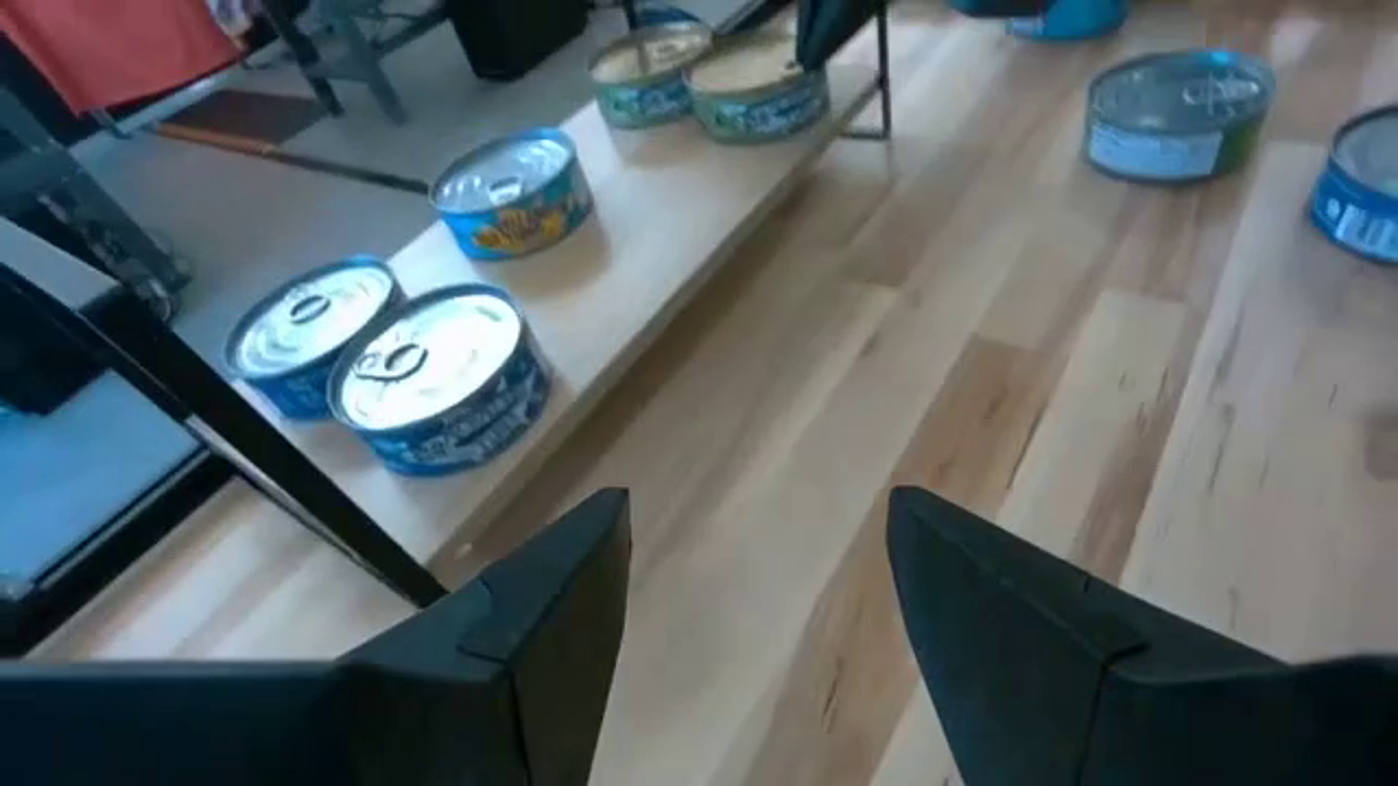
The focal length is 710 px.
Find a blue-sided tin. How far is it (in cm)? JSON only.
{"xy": [512, 195], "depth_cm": 37.0}
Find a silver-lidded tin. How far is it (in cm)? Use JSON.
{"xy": [1176, 101], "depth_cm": 36.7}
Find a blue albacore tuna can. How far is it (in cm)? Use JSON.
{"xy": [289, 339], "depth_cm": 32.8}
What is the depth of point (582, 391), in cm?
30.1
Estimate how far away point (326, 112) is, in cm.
351.8
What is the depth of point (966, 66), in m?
0.51
